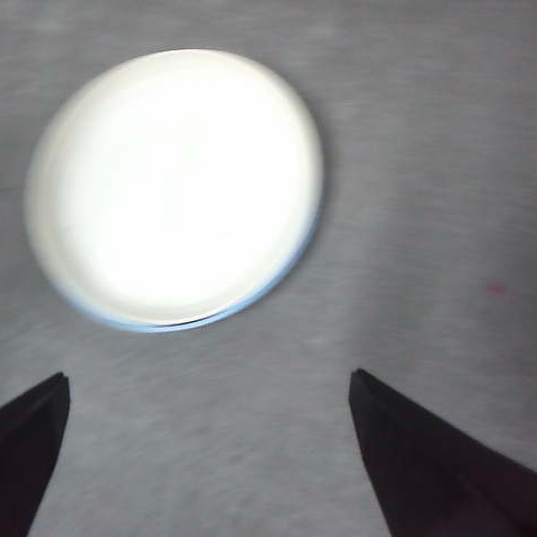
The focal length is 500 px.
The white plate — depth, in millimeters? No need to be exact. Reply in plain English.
The distance from the camera to the white plate is 383 millimeters.
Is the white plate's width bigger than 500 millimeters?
No
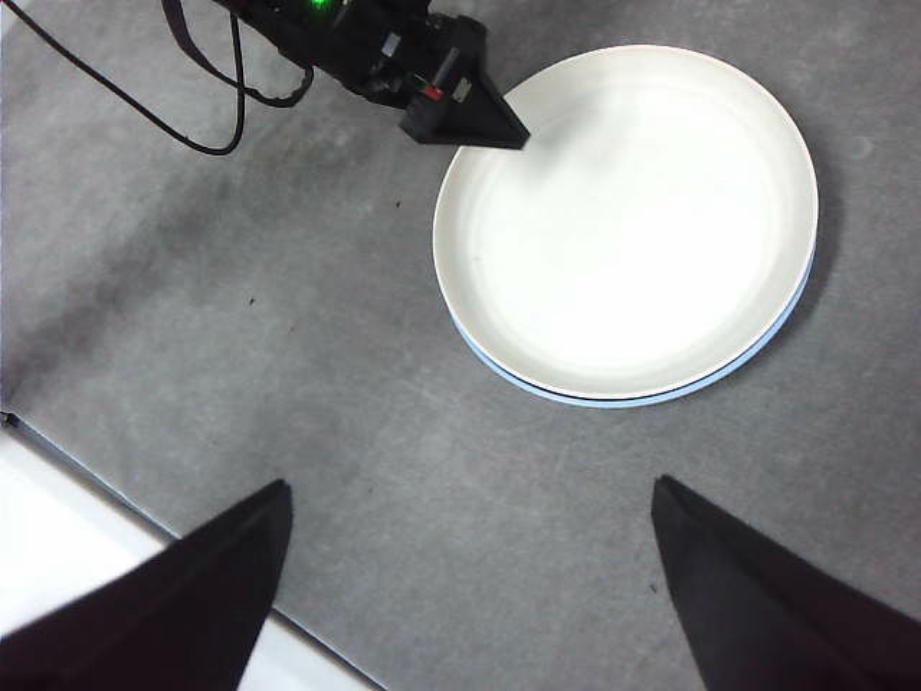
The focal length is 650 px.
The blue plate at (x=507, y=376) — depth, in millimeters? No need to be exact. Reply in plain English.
The distance from the camera to the blue plate at (x=507, y=376) is 357 millimeters.
